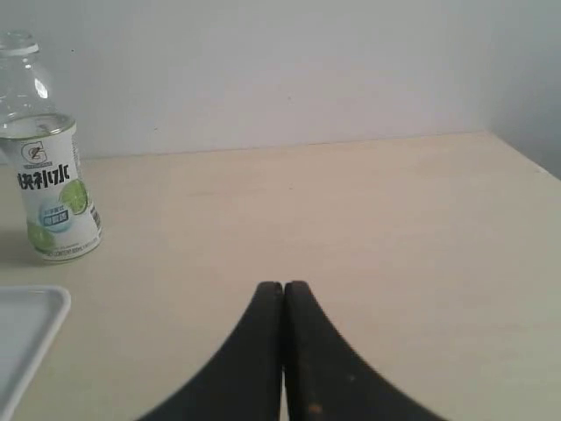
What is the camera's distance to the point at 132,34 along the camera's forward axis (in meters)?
0.61

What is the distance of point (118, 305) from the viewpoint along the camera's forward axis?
1.329ft

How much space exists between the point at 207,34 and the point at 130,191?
0.25 meters

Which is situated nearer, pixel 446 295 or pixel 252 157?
pixel 446 295

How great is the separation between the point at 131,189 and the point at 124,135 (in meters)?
0.12

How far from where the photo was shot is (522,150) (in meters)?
0.78

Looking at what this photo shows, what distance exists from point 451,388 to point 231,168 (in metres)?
0.43

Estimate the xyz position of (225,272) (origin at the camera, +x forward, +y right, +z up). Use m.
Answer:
(0.443, -0.055, -0.080)

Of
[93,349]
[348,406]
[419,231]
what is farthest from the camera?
[419,231]

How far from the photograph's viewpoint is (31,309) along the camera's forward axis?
15.85 inches

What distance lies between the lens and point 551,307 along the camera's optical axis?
1.265ft

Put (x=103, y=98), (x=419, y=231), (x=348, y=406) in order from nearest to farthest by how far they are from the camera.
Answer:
1. (x=348, y=406)
2. (x=419, y=231)
3. (x=103, y=98)

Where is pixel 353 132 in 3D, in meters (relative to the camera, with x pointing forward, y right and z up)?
(0.728, 0.125, 0.105)

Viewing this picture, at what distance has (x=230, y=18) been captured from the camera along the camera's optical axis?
615 millimetres

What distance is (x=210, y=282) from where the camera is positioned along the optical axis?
43.0 cm

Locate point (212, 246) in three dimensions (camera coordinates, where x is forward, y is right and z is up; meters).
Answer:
(0.483, -0.075, -0.058)

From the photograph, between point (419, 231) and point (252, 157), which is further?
point (252, 157)

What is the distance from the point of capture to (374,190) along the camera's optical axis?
1.910ft

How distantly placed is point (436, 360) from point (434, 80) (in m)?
0.49

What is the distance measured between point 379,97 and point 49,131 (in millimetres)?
485

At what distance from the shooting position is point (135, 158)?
2.319 ft

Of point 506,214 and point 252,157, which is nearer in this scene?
point 506,214

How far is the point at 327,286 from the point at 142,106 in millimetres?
426
